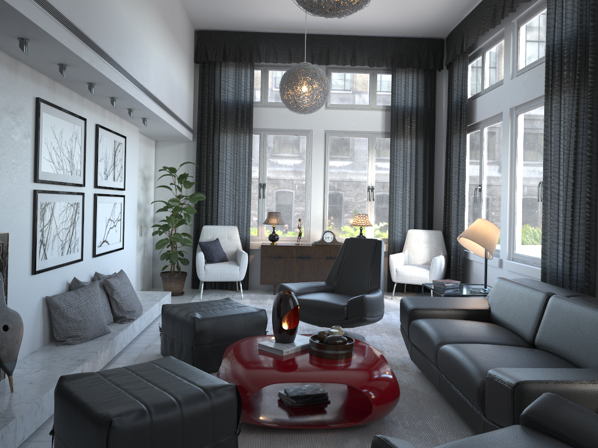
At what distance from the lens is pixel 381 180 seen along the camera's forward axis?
6805 mm

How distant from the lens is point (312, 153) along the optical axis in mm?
6748

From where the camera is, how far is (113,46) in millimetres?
3402

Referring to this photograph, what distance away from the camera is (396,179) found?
21.9 ft

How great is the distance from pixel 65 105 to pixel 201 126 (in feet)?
9.93

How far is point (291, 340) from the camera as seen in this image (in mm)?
2842

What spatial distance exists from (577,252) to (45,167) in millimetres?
3646

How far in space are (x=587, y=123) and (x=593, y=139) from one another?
153 mm

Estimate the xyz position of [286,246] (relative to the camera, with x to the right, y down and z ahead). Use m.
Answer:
(-0.15, 0.52, 6.24)

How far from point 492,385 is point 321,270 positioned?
4097 millimetres

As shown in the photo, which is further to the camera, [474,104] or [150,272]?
[150,272]

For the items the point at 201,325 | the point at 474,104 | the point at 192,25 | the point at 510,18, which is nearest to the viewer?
the point at 201,325

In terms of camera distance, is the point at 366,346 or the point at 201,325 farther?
the point at 201,325

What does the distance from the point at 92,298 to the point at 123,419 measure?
2.04 metres

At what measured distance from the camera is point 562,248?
12.9 ft

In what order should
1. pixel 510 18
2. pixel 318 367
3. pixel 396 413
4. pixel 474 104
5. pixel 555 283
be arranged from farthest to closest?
pixel 474 104, pixel 510 18, pixel 555 283, pixel 396 413, pixel 318 367

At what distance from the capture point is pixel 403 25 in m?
6.27

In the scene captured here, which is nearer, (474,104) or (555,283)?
(555,283)

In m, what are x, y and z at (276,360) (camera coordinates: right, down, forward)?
(-0.11, 0.80, 2.64)

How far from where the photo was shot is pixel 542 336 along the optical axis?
2.87 metres

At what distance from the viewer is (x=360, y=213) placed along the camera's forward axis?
6.79 m

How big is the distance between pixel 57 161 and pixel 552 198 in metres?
3.60

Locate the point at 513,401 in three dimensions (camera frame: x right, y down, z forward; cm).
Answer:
(83, 77, 200)
